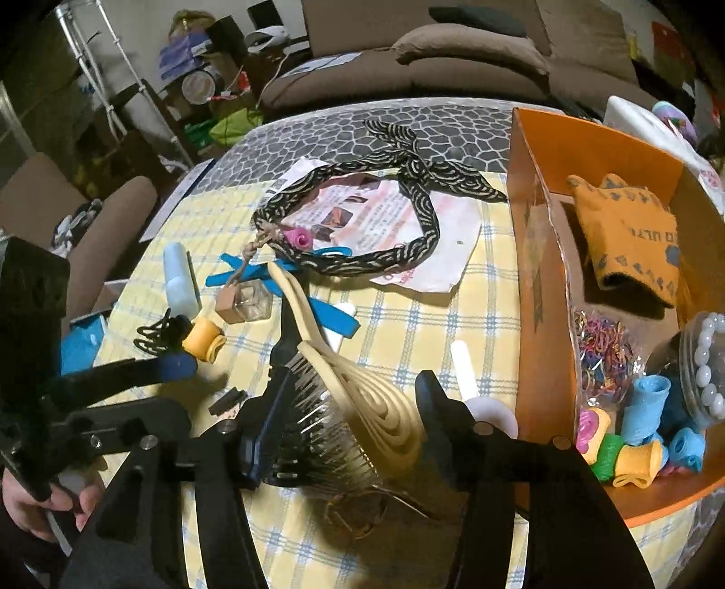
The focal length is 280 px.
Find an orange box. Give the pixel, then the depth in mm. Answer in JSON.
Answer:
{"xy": [534, 254], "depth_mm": 149}

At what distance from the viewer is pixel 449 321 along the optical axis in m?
0.197

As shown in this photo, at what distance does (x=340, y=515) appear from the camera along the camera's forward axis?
138 mm

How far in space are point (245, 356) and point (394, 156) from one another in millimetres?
244

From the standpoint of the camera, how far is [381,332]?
0.206 meters

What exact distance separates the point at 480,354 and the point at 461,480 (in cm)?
12.9

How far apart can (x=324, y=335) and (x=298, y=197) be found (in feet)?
0.483

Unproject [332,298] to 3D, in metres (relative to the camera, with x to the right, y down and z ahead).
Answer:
(-0.019, -0.002, 0.233)

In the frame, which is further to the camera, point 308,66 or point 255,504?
point 308,66

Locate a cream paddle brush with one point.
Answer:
[384, 422]

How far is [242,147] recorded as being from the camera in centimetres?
48.9

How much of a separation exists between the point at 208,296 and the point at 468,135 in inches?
15.71

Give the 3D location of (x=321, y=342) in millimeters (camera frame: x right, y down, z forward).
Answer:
(-22, 27, 180)

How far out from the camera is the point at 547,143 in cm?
19.0

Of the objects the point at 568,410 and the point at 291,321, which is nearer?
the point at 568,410

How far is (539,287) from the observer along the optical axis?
133mm

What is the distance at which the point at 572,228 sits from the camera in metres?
0.204

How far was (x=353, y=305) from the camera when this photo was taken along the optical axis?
0.222 metres

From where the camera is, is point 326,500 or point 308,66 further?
point 308,66
